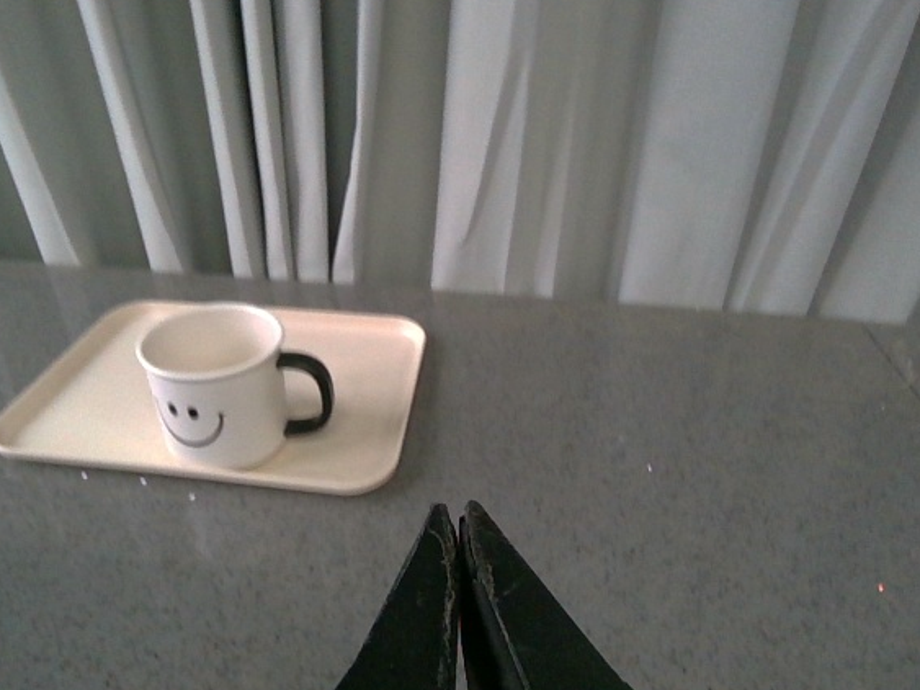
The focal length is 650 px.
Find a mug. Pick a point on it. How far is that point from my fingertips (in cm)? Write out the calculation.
Where the fingertips would meet: at (455, 521), depth ≈ 10.0 cm
Mug: at (224, 409), depth ≈ 40.8 cm
Ahead = object depth - fingertip depth = 40.8 - 10.0 = 30.8 cm
Right of the fingertips ≈ -12.0 cm
Down from the fingertips ≈ -0.1 cm
Straight-line distance = √(ahead² + right² + down²) = √(30.8² + (-12.0)² + (-0.1)²) = 33.1 cm
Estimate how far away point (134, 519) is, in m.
0.41
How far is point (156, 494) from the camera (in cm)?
43.2
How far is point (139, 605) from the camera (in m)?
0.36
